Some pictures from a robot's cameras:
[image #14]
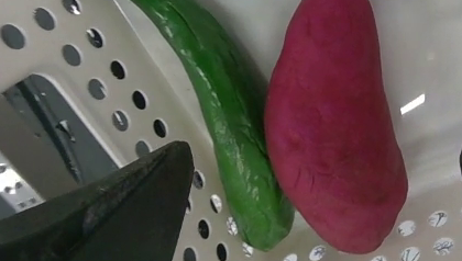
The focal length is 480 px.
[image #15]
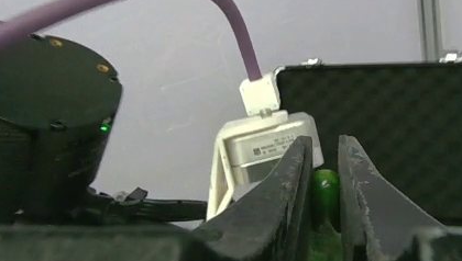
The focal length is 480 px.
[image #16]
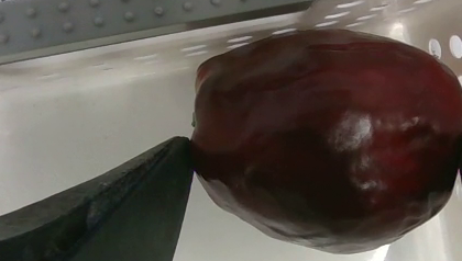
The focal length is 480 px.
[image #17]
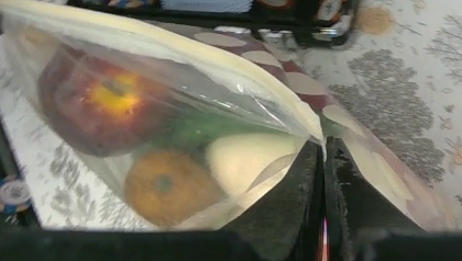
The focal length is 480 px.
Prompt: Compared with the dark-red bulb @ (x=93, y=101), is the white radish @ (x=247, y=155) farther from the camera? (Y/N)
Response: N

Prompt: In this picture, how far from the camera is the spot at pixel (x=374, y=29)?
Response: about 40.1 centimetres

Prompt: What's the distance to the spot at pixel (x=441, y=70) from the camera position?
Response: about 36.5 centimetres

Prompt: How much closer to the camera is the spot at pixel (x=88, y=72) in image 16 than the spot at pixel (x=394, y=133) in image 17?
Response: 18.1 centimetres

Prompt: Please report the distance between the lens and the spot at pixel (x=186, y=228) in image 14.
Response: about 20.5 centimetres

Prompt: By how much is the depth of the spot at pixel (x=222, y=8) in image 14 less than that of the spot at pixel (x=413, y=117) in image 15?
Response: 37.5 centimetres

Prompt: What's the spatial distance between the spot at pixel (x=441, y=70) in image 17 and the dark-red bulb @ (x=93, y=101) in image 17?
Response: about 27.0 centimetres

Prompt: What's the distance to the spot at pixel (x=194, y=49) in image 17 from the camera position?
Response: about 17.2 centimetres

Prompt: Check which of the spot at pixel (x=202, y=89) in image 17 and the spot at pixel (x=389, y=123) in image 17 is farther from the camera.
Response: the spot at pixel (x=389, y=123) in image 17

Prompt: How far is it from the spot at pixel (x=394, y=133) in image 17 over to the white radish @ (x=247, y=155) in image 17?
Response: about 21.5 centimetres

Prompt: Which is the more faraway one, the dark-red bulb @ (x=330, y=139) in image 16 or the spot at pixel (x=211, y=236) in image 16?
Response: the spot at pixel (x=211, y=236) in image 16

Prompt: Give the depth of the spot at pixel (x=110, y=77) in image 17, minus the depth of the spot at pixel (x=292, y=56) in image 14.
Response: 5.7 centimetres

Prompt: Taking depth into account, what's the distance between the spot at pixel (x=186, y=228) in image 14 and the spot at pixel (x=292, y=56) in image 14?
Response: about 8.6 centimetres

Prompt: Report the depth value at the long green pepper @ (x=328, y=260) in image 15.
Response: about 11.9 centimetres

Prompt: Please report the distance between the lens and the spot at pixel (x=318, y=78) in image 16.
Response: about 12.3 centimetres

